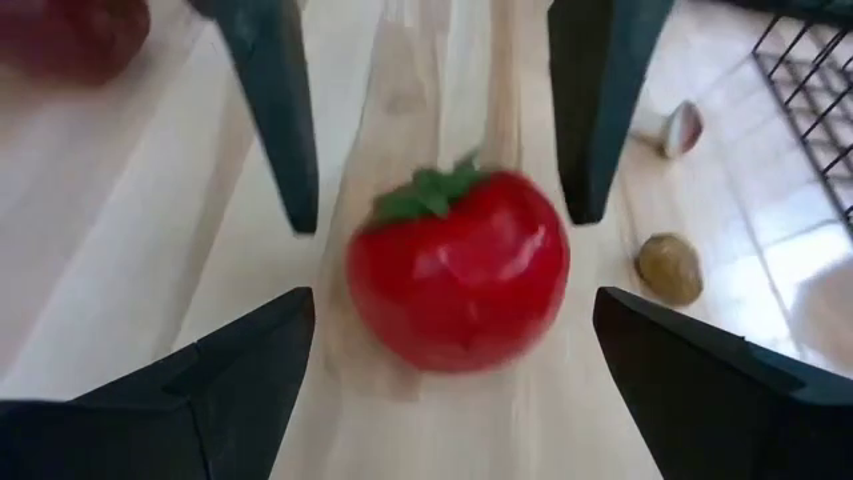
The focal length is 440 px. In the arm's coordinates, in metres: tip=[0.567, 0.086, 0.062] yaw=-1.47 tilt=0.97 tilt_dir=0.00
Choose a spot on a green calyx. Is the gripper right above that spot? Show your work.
Green calyx: at (421, 199)
Spot straight below the gripper: (466, 313)
Gap right in the image ≈ -0.012 m
Gap up in the image ≈ 0.027 m
Image right, in the arm's axes = (cos(yaw), sin(yaw)) = (cos(-1.47), sin(-1.47)) = (0.101, -0.995)
Image up, in the arm's axes = (-sin(yaw), cos(yaw)) = (0.995, 0.101)
Move = gap right · image right + gap up · image up = -0.012 · (0.101, -0.995) + 0.027 · (0.995, 0.101) = (0.026, 0.015) m
Goal = tip + move = (0.567, 0.086) + (0.026, 0.015) = (0.593, 0.101) m
Length of the move = √(0.026² + 0.015²) = 0.030 m
Lined up (within 0.02 m)? 0.030 ≥ 0.02, so no
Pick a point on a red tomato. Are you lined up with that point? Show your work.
Red tomato: at (457, 278)
Spot straight below the gripper: (466, 313)
Gap right in the image ≈ -0.002 m
Gap up in the image ≈ 0.007 m
Image right, in the arm's axes = (cos(yaw), sin(yaw)) = (cos(-1.47), sin(-1.47)) = (0.101, -0.995)
Image up, in the arm's axes = (-sin(yaw), cos(yaw)) = (0.995, 0.101)
Move = gap right · image right + gap up · image up = -0.002 · (0.101, -0.995) + 0.007 · (0.995, 0.101) = (0.007, 0.003) m
Goal = tip + move = (0.567, 0.086) + (0.007, 0.003) = (0.574, 0.089) m
Length of the move = √(0.007² + 0.003²) = 0.008 m
Lined up (within 0.02 m)? 0.008 < 0.02, so yes
